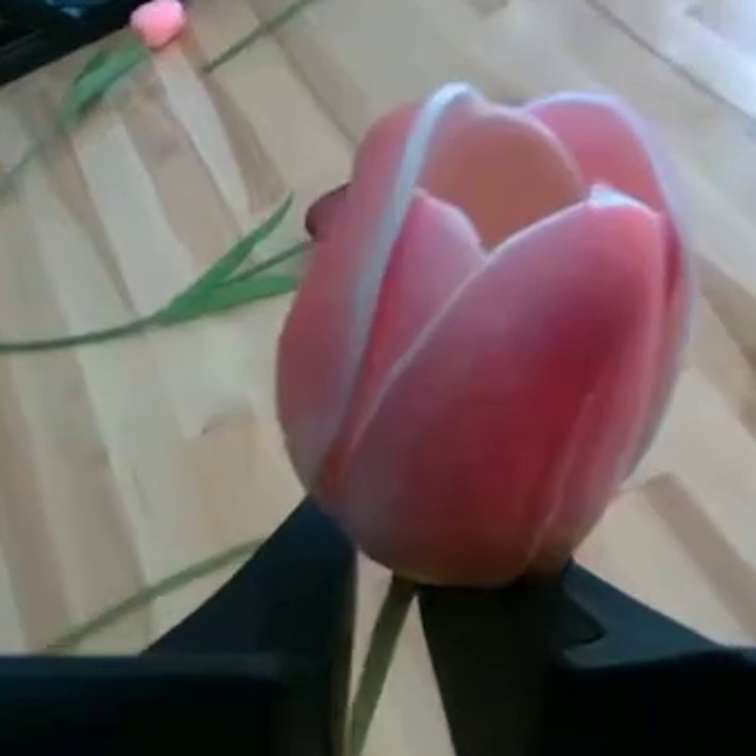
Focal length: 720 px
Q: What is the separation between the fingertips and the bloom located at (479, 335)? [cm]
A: 4.6
